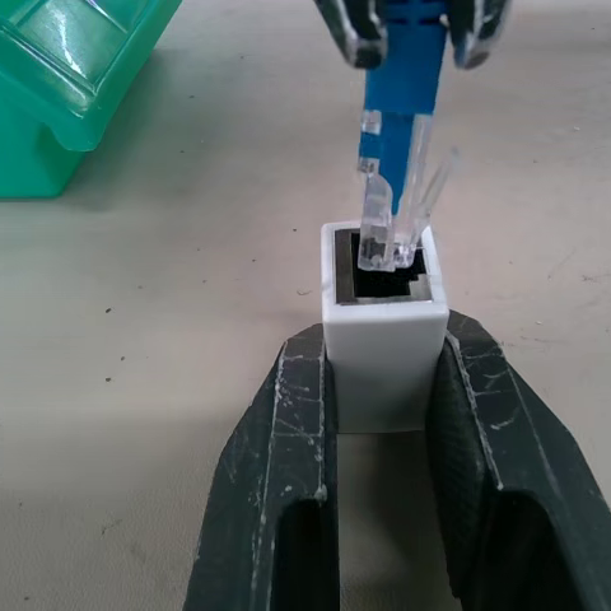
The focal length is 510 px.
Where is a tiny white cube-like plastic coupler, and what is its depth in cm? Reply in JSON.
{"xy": [385, 318], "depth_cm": 7.2}
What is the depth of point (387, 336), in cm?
7.4
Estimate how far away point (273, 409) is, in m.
0.070
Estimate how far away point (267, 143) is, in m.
0.147
